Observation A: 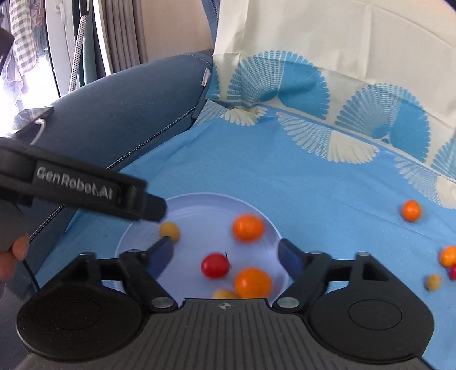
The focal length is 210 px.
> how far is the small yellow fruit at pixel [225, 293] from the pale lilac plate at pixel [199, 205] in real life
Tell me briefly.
Looks like 12.9 centimetres.
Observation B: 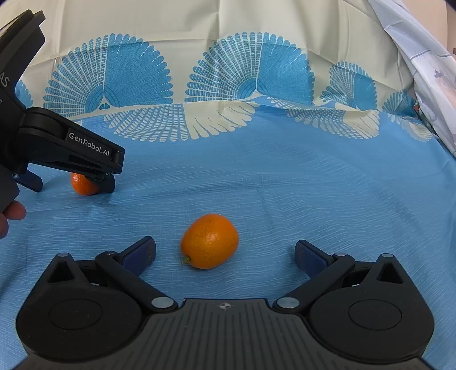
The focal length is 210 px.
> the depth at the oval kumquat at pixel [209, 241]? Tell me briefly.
The oval kumquat at pixel [209, 241] sits about 12.5 centimetres away.
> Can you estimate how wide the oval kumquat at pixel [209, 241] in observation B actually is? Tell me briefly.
Best guess: 3.9 centimetres.
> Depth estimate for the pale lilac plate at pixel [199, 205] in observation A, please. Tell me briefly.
Depth: 28.6 centimetres.
